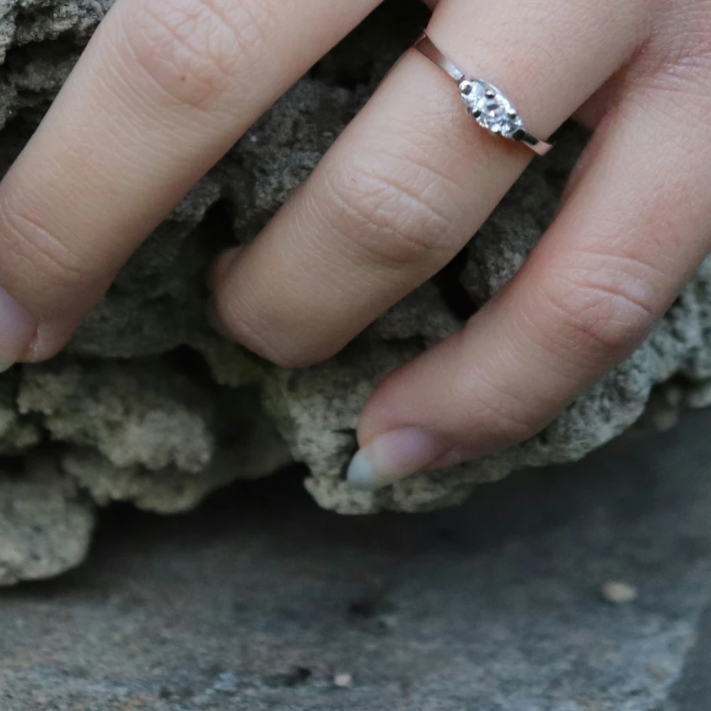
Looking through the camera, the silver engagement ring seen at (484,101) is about 21.4 cm away.
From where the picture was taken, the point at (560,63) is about 21.5 cm away.
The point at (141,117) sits 21.1 cm from the camera.
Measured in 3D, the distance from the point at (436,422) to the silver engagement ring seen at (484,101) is 3.9 cm.
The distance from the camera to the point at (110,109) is 21.2 cm.
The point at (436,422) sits 23.2 cm from the camera.
